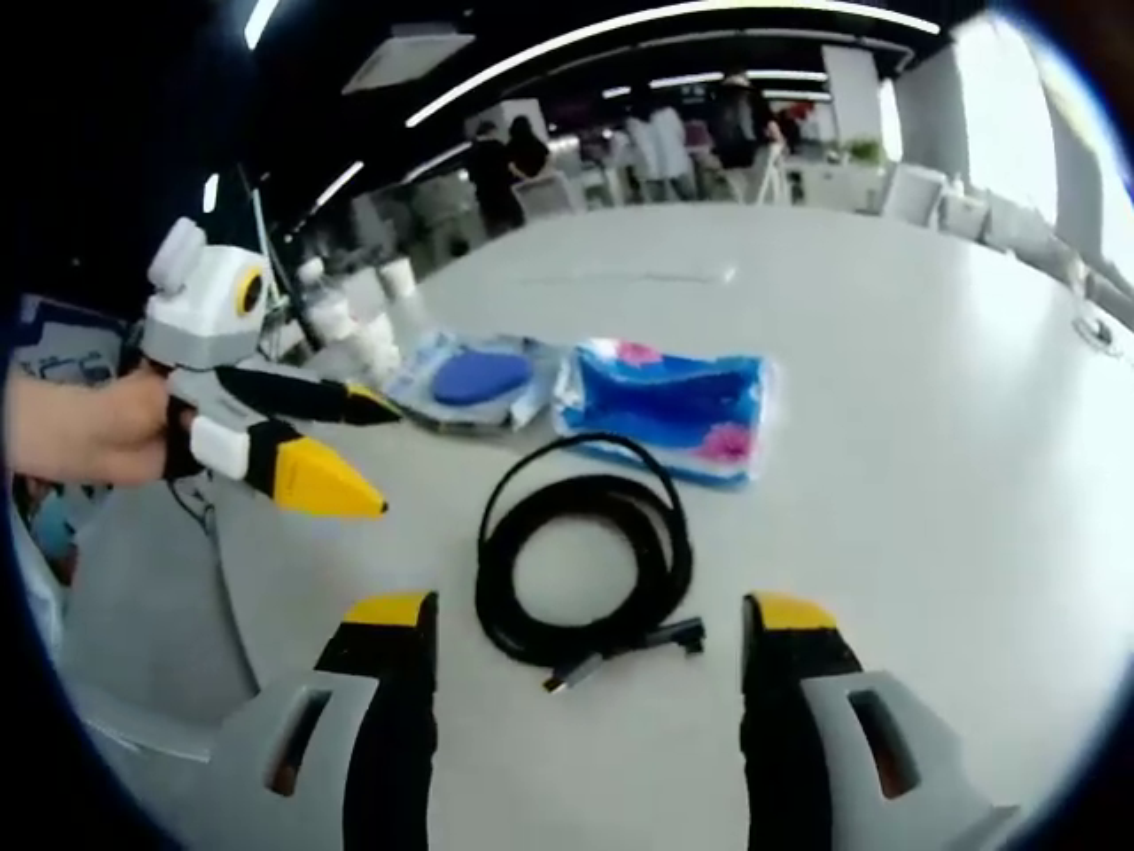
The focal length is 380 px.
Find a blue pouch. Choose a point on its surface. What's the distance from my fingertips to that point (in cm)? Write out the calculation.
Where the fingertips would meet: pixel (615, 585), depth ≈ 12.8 cm
Blue pouch: pixel (695, 412), depth ≈ 22.5 cm
Forward = object depth - fingertip depth = 22.5 - 12.8 = 9.7 cm
Right of the fingertips ≈ 5.7 cm
Down from the fingertips ≈ -6.8 cm
Straight-line distance = √(forward² + right² + down²) = √(9.7² + 5.7² + (-6.8)²) = 13.1 cm
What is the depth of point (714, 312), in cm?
33.8
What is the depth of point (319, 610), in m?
0.181
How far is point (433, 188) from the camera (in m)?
3.725
